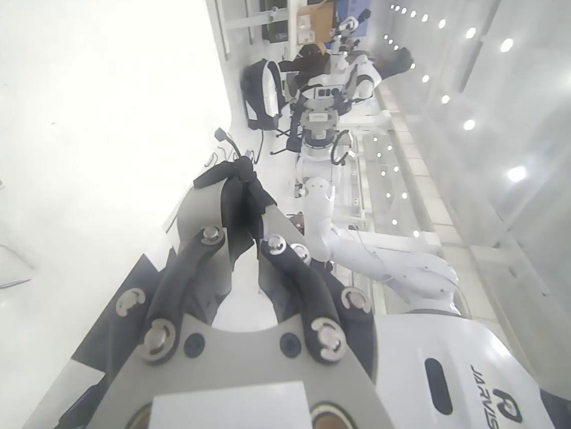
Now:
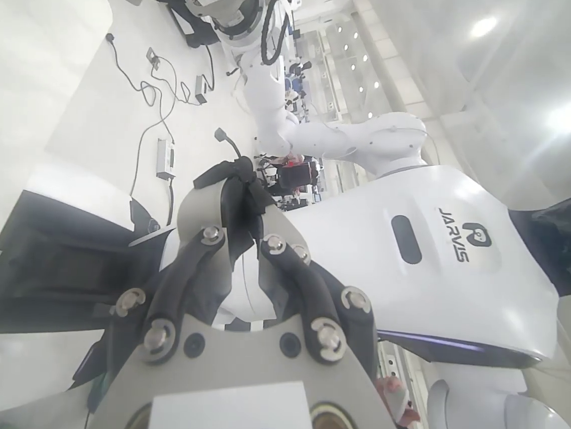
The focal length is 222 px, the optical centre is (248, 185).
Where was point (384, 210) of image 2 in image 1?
[418, 348]
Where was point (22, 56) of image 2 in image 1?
[181, 152]
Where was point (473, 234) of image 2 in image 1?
[504, 404]
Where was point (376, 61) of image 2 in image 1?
[406, 175]
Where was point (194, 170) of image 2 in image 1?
hidden
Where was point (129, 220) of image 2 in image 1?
[163, 267]
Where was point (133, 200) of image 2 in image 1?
[172, 248]
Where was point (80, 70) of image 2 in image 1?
[202, 161]
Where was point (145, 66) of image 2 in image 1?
[212, 135]
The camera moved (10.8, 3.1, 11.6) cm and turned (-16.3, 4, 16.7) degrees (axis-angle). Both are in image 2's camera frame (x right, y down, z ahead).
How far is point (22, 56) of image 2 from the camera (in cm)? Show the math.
Same point in image 1: (181, 152)
Lens distortion: small
Without the rotation = (181, 152) rotated by (16.3, -4, -16.7) degrees = (141, 108)
Parallax in x = 141 − 22 = 119 px
Pixels from centre = 141 − 248 = -107 px
Depth = (focal length × move right − pixels from centre × move ahead) / parallax = (222 × 10.8 − (-107) × 11.6) / 119 = (2397.6 − (-1241.2)) / 119 = 3638.8 / 119 = 30.6 cm
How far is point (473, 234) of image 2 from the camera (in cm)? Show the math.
Same point in image 1: (504, 404)
Lens distortion: small
Without the rotation = (504, 404) rotated by (16.3, -4, -16.7) degrees = (469, 238)
Parallax in x = 469 − 473 = -4 px, too small to triangulate
Depth ≈ 29.1 cm
